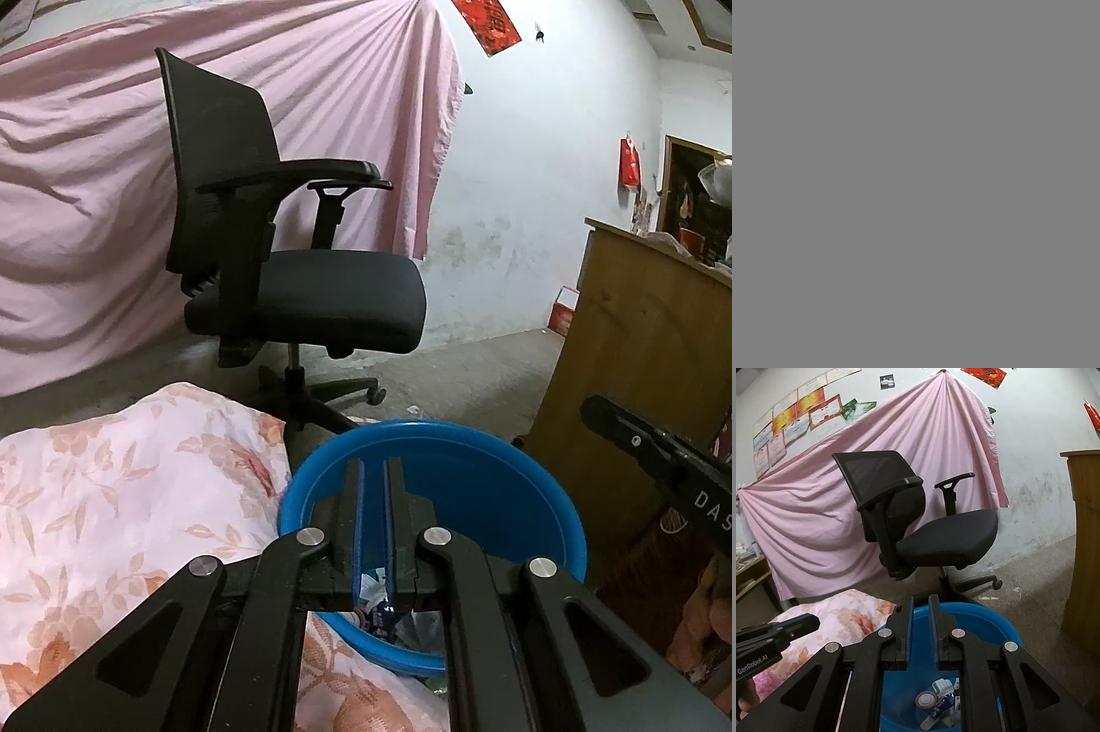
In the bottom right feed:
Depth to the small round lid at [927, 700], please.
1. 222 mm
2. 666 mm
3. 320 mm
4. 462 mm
3. 320 mm
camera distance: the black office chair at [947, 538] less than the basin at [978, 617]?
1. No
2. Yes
1. No
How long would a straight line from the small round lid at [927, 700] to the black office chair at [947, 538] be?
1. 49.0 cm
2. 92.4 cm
1. 49.0 cm
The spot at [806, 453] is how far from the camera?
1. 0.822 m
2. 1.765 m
1. 0.822 m
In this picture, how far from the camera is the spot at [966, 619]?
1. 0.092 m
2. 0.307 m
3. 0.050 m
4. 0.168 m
2. 0.307 m
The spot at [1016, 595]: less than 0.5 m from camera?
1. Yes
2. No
2. No
